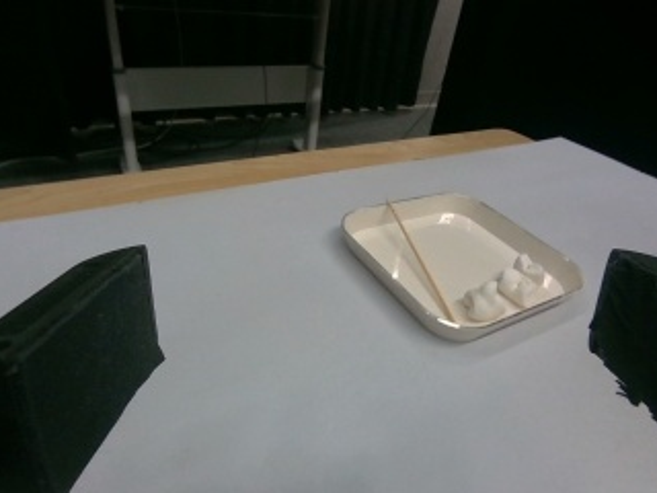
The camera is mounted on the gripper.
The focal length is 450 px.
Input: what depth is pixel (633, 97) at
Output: 86.3 cm or so.
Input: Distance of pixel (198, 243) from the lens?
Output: About 34.7 cm.
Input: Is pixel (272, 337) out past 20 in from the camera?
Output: no
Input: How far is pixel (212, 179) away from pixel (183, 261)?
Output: 17.2 cm or so.
